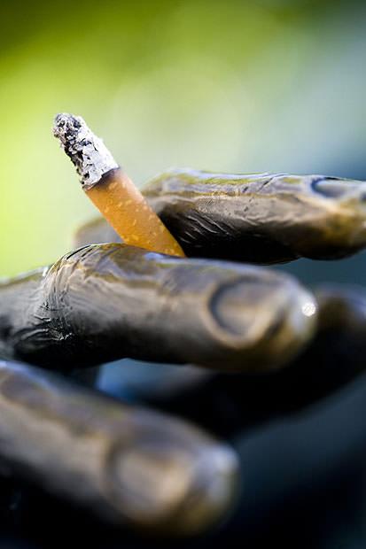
Nearer to camera: the spot at [121, 416], or the spot at [110, 204]? Reply in plain English.
It's the spot at [121, 416].

Checking: how far is the spot at [43, 342] from the grey ash tip at pixel [83, 149]? Reply in plain English.
42 mm

Depth of the grey ash tip at pixel [83, 149] from the viewer? Reply in plain English.
Maybe 153 mm.

What's the camera depth reading for the spot at [43, 342]? Reply in plain English.
I'd say 170 mm.

What's the distance to the spot at [253, 310] from the camera position? Reply in plain English.
Roughly 128 mm from the viewpoint.

